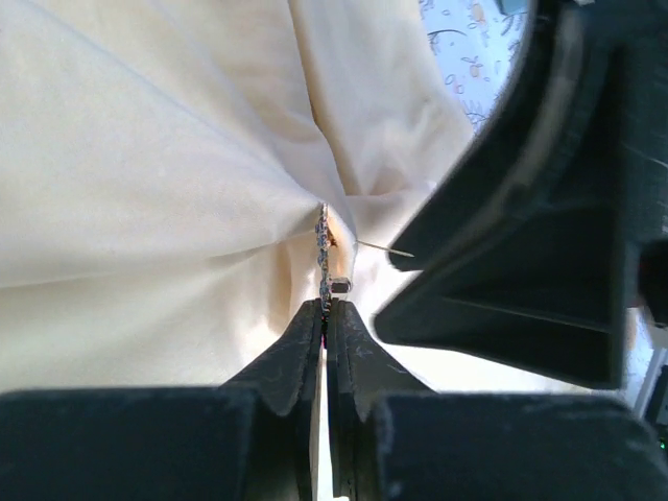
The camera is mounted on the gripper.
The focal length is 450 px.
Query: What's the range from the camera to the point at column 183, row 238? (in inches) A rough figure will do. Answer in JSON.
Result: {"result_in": 7}
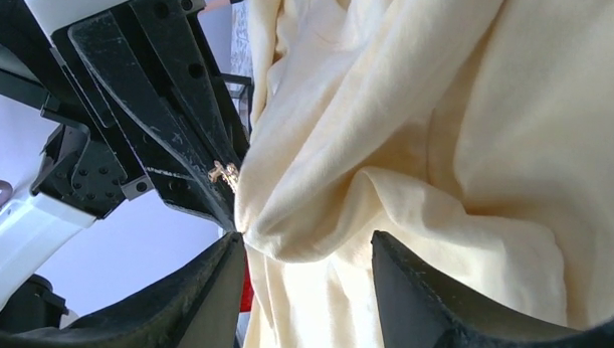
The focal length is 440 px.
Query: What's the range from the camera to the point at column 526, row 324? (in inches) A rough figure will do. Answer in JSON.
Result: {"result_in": 3}
